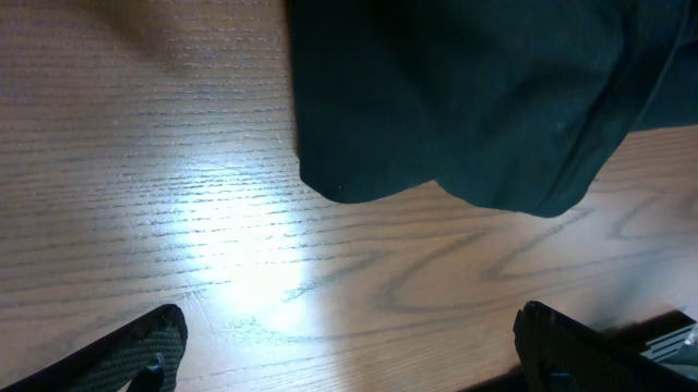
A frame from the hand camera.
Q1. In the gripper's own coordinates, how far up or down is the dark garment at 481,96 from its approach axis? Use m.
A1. It's 0.038 m up in the gripper's frame.

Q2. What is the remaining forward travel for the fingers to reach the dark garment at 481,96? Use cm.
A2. The dark garment at 481,96: 11.7 cm.

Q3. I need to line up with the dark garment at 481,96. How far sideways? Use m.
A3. That's 0.068 m to the right.

